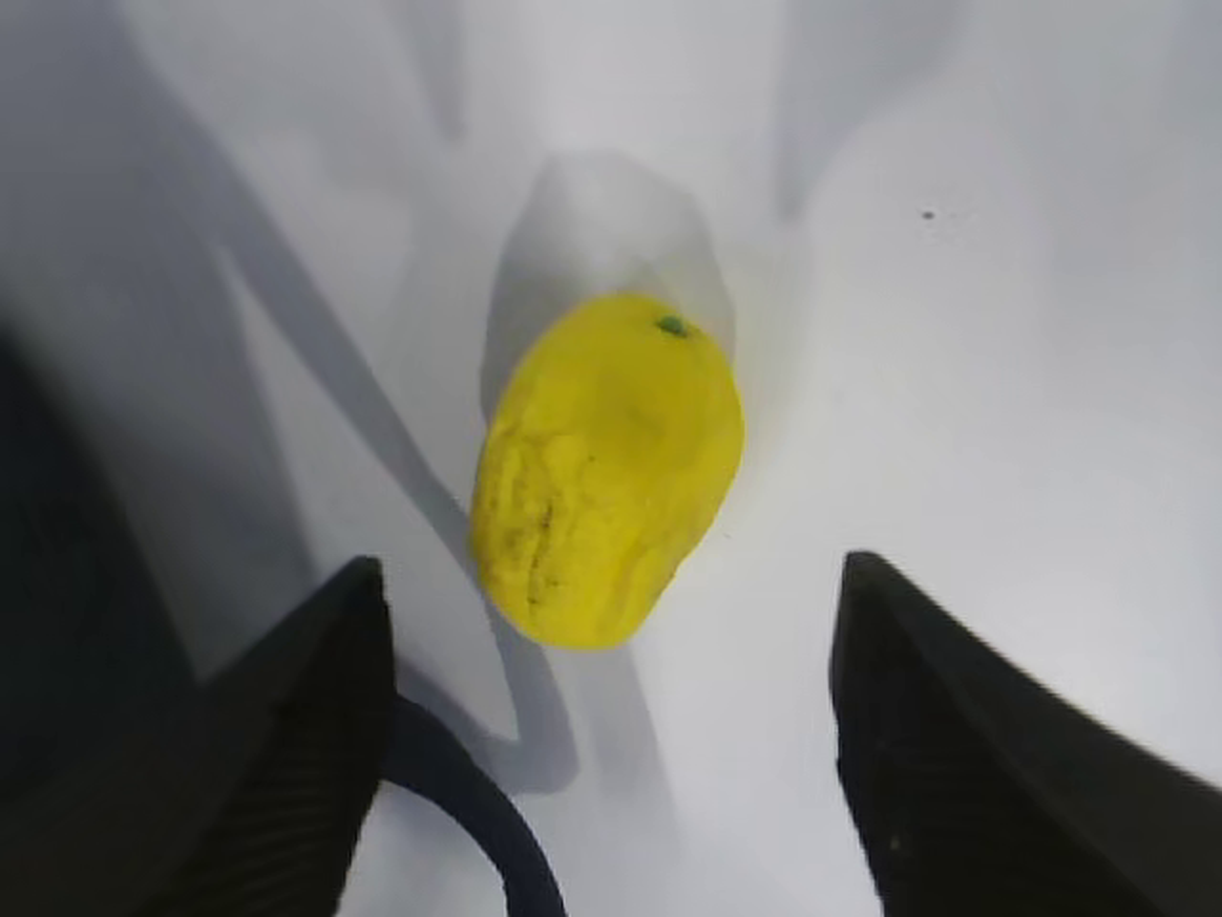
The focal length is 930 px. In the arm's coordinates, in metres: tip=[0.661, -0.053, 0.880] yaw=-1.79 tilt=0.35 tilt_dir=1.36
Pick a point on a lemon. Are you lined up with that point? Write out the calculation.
Lemon: at (608, 465)
Going straight down, the gripper lands at: (695, 459)
Gap right in the image ≈ -0.014 m
Gap up in the image ≈ -0.001 m
Image right, in the arm's axes = (cos(yaw), sin(yaw)) = (cos(-1.79), sin(-1.79)) = (-0.217, -0.976)
Image up, in the arm's axes = (-sin(yaw), cos(yaw)) = (0.976, -0.217)
Move = gap right × image right + gap up × image up = -0.014 × (-0.217, -0.976) + (-0.001) × (0.976, -0.217) = (0.002, 0.014) m
Goal = tip + move = (0.661, -0.053) + (0.002, 0.014) = (0.663, -0.039) m
Distance to move = √(0.002² + 0.014²) = 0.014 m
Lined up (within 0.02 m)? 0.014 < 0.02, so yes
